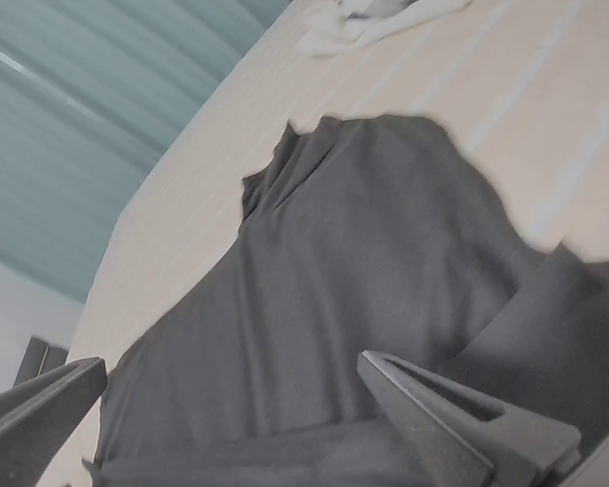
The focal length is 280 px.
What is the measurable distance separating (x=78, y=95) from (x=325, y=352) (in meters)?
1.775

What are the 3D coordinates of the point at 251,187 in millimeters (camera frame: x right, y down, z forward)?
(-70, -76, 367)

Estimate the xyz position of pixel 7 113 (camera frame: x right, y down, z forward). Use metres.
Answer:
(-1.712, -0.780, 0.912)

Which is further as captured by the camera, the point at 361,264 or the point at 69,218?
the point at 69,218

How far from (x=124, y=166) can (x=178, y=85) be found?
634 mm

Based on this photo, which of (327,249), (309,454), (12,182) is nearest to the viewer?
(309,454)

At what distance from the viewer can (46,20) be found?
74.1 cm

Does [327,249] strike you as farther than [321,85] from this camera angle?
No

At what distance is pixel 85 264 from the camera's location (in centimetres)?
180.8

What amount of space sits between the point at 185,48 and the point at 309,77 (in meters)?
1.216

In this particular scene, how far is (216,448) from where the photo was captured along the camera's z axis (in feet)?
0.686

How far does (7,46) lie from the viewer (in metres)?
0.698

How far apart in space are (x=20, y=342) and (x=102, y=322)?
184.3cm

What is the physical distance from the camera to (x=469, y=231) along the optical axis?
17.4cm

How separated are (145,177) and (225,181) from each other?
4.675 feet

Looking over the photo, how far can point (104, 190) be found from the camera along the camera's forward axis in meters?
1.502

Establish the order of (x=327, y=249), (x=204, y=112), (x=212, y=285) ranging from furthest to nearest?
(x=204, y=112) > (x=212, y=285) > (x=327, y=249)

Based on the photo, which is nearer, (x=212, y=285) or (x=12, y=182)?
(x=212, y=285)

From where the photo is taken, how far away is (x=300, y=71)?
48.2 centimetres

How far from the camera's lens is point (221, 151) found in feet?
1.884

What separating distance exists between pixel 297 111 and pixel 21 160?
6.351 ft

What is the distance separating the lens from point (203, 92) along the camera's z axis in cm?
136.4

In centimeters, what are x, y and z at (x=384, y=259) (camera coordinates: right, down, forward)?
(5.9, 1.2, 20.8)
